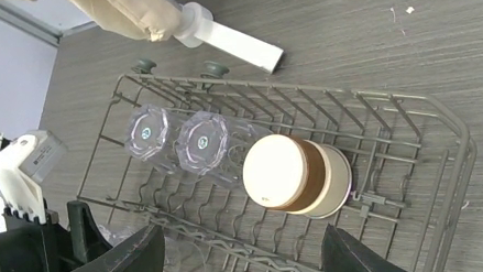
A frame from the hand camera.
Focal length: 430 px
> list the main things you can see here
wire rack, clear cups, round white and brown dishes, black gripper fingers, white and beige mechanical parts
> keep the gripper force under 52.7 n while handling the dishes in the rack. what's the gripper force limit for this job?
52.7 n
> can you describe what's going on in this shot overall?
a grey wire dish rack sits on a grey wood-look surface, holding clear cups and a stack of round white and brown pieces that look like cups or bowls. black gripper fingers show along the bottom edge, and there are other pale robot-like parts at the left and top.
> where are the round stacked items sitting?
they're in the grey wire rack, next to the clear cups.
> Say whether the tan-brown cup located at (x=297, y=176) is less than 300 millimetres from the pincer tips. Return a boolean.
true
